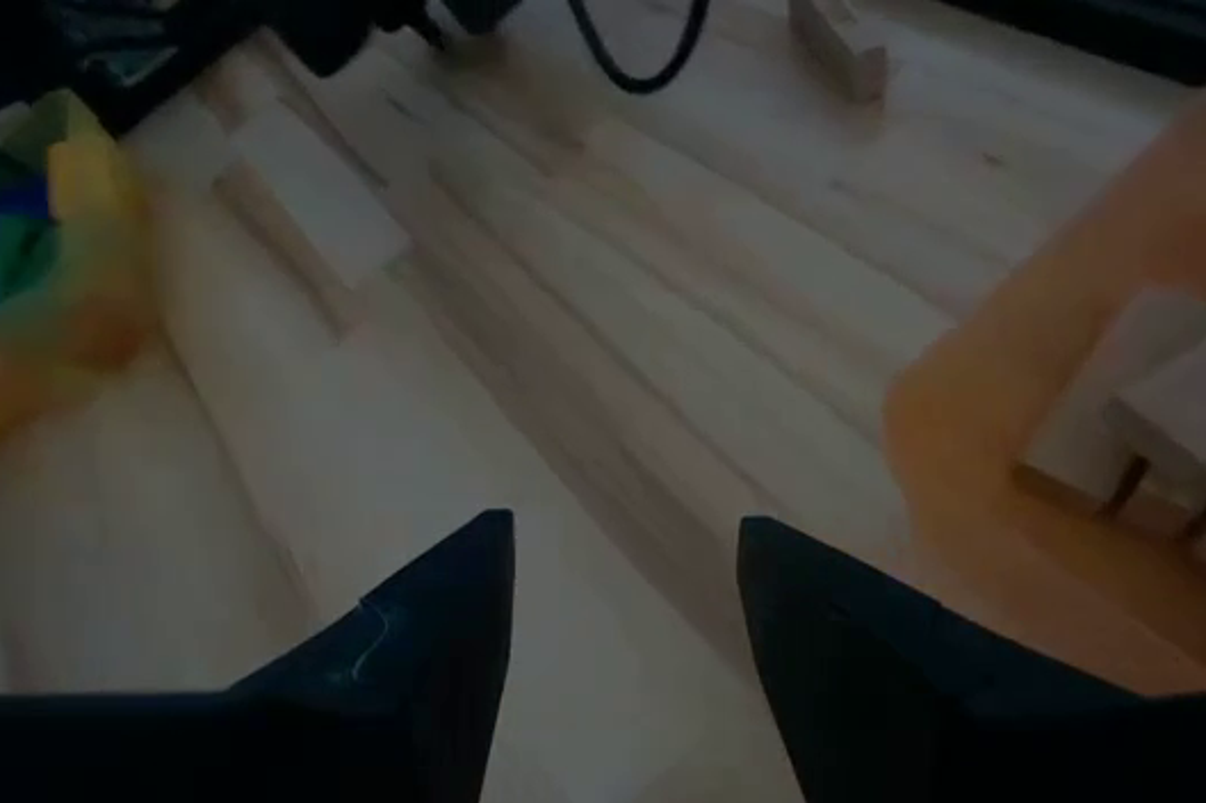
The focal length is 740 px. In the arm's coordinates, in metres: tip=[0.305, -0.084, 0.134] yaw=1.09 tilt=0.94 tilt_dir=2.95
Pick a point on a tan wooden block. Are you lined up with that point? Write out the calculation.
Tan wooden block: at (1077, 455)
Spot straight below the gripper: (769, 698)
Gap right in the picture ≈ 0.097 m
Gap up in the picture ≈ 0.060 m
Picture right, in the arm's axes = (cos(yaw), sin(yaw)) = (cos(1.09), sin(1.09)) = (0.462, 0.887)
Picture up, in the arm's axes = (-sin(yaw), cos(yaw)) = (-0.887, 0.462)
Move = gap right · picture right + gap up · picture up = 0.097 · (0.462, 0.887) + 0.060 · (-0.887, 0.462) = (-0.008, 0.114) m
Goal = tip + move = (0.305, -0.084) + (-0.008, 0.114) = (0.297, 0.030) m
Length of the move = √((-0.008)² + 0.114²) = 0.114 m
Lined up (within 0.02 m)? 0.114 ≥ 0.02, so no
